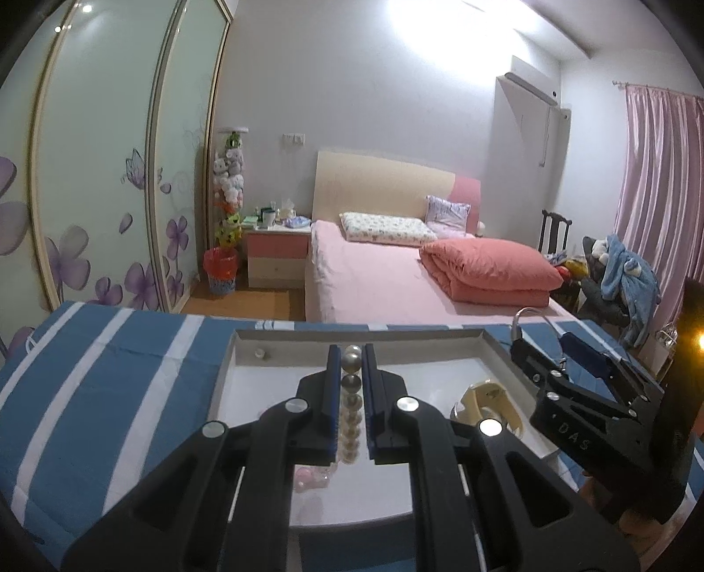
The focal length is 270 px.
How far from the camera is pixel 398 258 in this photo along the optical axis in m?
1.58

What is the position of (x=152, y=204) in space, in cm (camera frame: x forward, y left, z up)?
(106.9, 102.3, 42.7)

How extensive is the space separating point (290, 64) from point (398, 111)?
972mm

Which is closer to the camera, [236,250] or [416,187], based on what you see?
[236,250]

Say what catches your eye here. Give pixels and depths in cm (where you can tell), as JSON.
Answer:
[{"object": "white tray", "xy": [308, 339], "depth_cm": 29.8}, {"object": "striped counter", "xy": [110, 374]}, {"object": "pearl strand", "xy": [351, 403]}]

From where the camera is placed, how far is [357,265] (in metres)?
1.41

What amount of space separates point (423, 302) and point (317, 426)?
111.6 cm

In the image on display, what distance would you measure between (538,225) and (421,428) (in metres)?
3.33

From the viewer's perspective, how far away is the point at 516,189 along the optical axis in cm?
228.7

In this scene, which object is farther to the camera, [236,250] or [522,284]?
[236,250]

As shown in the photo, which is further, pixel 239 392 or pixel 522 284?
pixel 522 284

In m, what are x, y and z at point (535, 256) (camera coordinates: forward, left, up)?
(1.212, -0.997, 0.165)

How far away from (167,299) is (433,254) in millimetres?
1567

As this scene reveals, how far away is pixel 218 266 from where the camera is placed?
5.524 ft

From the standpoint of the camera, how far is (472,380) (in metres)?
0.29

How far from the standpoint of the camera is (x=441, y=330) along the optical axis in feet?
1.09

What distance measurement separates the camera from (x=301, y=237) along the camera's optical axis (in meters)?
1.81

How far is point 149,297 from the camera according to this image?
1.16 metres
